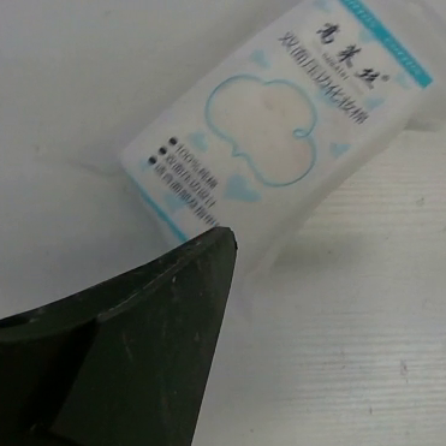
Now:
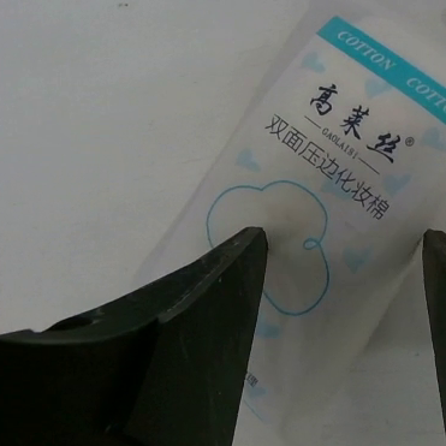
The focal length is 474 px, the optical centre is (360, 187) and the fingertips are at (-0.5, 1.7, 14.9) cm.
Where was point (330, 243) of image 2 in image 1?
[318, 135]
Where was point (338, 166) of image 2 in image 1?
[331, 82]
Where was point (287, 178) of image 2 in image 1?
[289, 80]
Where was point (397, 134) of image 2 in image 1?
[377, 70]
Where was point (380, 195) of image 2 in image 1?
[361, 108]
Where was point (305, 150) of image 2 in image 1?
[307, 65]
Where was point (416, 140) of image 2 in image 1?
[390, 77]
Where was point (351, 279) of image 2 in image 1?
[331, 165]
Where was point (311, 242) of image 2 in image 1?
[301, 132]
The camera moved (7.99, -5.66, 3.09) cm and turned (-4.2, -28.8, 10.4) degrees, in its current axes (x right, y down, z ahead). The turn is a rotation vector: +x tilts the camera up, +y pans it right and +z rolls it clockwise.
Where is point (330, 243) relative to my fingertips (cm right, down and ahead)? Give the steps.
Match in image 1: (318, 135)
Lens distortion: small
Corrected for the turn = (318, 135) rotated by (4.2, 28.8, -10.4) degrees = (554, 79)
Shift in x = 554 - 330 = 224 px
Pixels from centre = 554 - 360 = 194 px
Depth = (focal length · move right - pixels from centre · move ahead) / shift = (474 · 7.99 - 194 · 3.09) / 224 = (3787.26 - 599.46) / 224 = 3187.8 / 224 = 14.2 cm
Right of the camera = (x - centre x) · depth / focal length = (330 - 360) · 14.2 / 474 = -0.9 cm
Down from the camera = (y - centre y) · depth / focal length = (243 - 187) · 14.2 / 474 = 1.7 cm
From the fingertips = (right, down, depth) - fingertips = (-0.9, 1.7, 14.2) - (-0.5, 1.7, 14.9) = (-0.4, 0.0, -0.7) cm
Would the fingertips close on that exact spot? yes
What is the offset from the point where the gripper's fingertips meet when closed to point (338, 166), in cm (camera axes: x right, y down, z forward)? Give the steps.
Match in image 1: (331, 82)
Lens distortion: small
Corrected for the turn = (331, 82) rotated by (4.2, 28.8, -10.4) degrees = (559, 17)
Shift in x = 559 - 338 = 221 px
Pixels from centre = 559 - 360 = 199 px
Depth = (focal length · move right - pixels from centre · move ahead) / shift = (474 · 7.99 - 199 · 3.09) / 221 = (3787.26 - 614.91) / 221 = 3172.35 / 221 = 14.4 cm
Right of the camera = (x - centre x) · depth / focal length = (338 - 360) · 14.4 / 474 = -0.7 cm
Down from the camera = (y - centre y) · depth / focal length = (166 - 187) · 14.4 / 474 = -0.6 cm
From the fingertips = (right, down, depth) - fingertips = (-0.7, -0.6, 14.4) - (-0.5, 1.7, 14.9) = (-0.2, -2.3, -0.5) cm
Would the fingertips close on that exact spot? no
